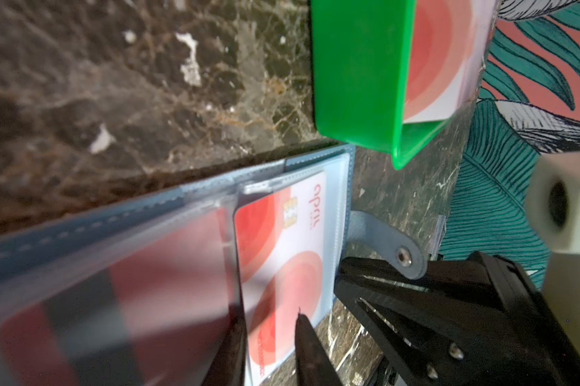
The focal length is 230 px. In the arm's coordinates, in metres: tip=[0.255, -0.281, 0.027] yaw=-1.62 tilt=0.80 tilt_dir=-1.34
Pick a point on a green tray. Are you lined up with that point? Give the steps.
Green tray: pixel (361, 30)
Spot straight below the gripper: (259, 319)
Offset right in the picture ≈ 0.027 m
Offset up in the picture ≈ 0.103 m
Picture right, in the arm's axes = (cos(yaw), sin(yaw)) = (cos(-1.62), sin(-1.62)) = (-0.049, -0.999)
Picture up, in the arm's axes = (-sin(yaw), cos(yaw)) = (0.999, -0.049)
Move = offset right × picture right + offset up × picture up = 0.027 × (-0.049, -0.999) + 0.103 × (0.999, -0.049) = (0.102, -0.032) m
New position = tip + move = (0.255, -0.281) + (0.102, -0.032) = (0.357, -0.313) m
Length of the move = √(0.102² + (-0.032)²) = 0.107 m
Lined up (within 0.02 m)? 0.107 ≥ 0.02, so no
